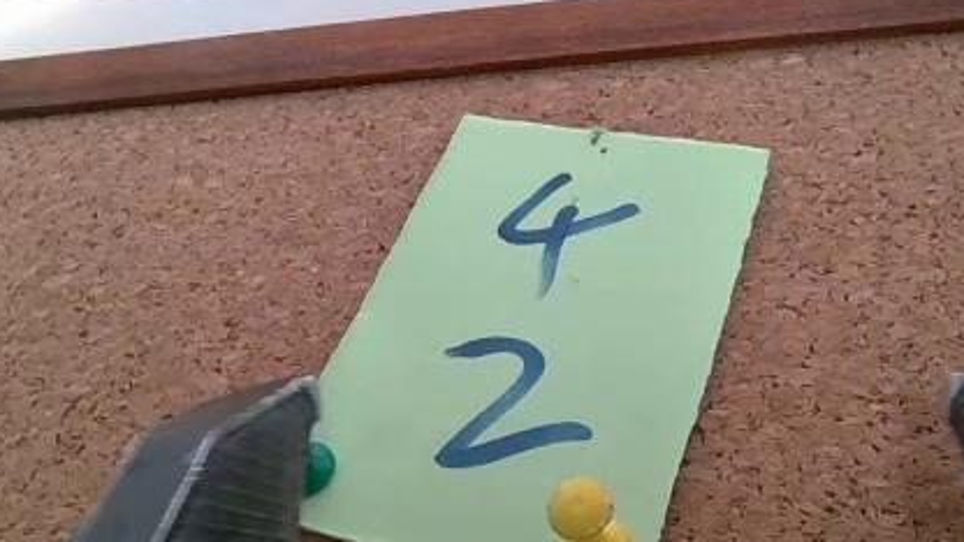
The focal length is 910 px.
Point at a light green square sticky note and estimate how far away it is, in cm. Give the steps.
Position in the image: (529, 346)
Endpoints: (372, 292), (704, 389)
Span in pixels = √((704 − 372)² + (389 − 292)²) = 346 px
True span ≈ 5.2 cm
Distance from the camera = focal length × true span ÷ span in pixels = 910 × 5.2 ÷ 346 = 13.7 cm
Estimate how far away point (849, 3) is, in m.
0.17
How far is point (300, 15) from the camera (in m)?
0.23
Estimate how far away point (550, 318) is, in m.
0.13
